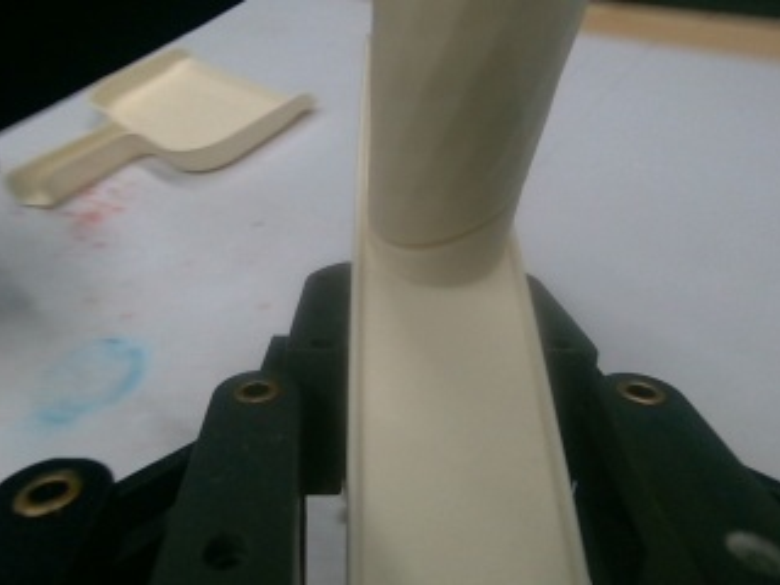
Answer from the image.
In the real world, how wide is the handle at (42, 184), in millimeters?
approximately 29 mm
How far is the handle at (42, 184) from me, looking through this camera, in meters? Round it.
approximately 0.34 m
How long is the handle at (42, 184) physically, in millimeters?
approximately 87 mm
